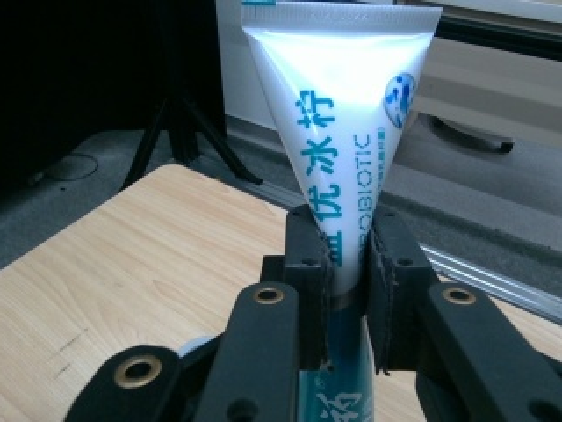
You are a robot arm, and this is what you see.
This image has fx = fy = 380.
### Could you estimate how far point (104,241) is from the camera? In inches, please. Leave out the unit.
19.4

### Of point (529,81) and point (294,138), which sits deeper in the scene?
point (529,81)

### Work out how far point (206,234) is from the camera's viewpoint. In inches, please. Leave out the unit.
19.6

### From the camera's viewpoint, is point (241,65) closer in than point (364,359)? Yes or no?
No.

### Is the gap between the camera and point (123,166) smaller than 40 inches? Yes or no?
No.

